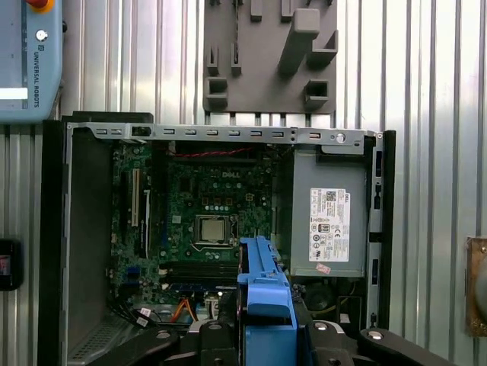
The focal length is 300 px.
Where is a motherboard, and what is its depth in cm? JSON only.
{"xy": [185, 210], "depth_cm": 45.8}
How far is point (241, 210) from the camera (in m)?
0.458
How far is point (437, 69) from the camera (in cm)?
47.7
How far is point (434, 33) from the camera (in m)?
0.477
